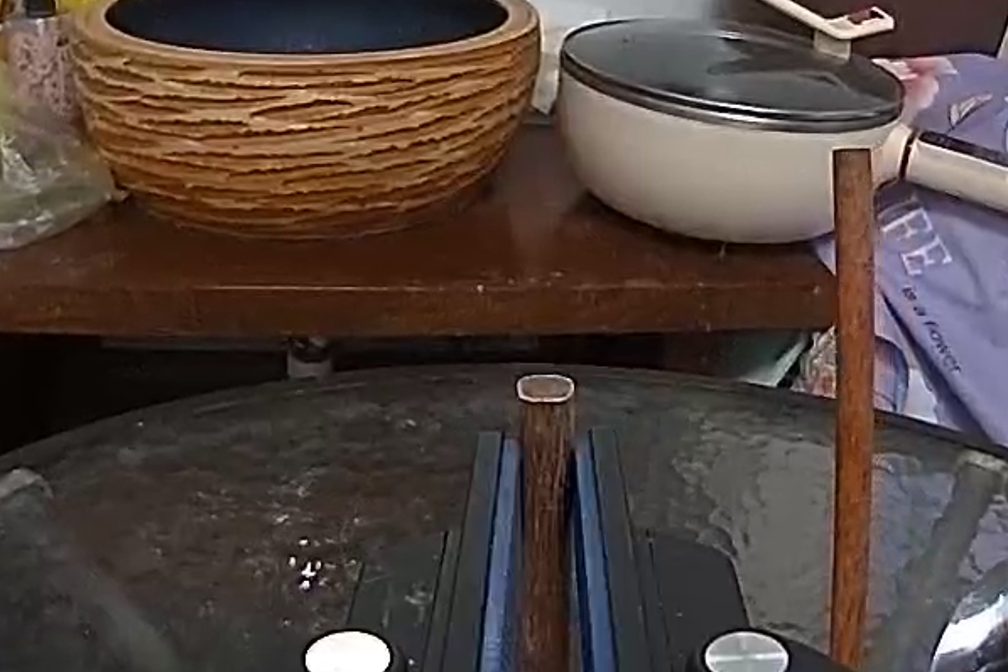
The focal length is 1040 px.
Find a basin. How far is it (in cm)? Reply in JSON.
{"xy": [259, 103], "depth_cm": 67.0}
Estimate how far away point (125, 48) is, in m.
0.681
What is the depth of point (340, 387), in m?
0.579
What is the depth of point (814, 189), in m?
0.752
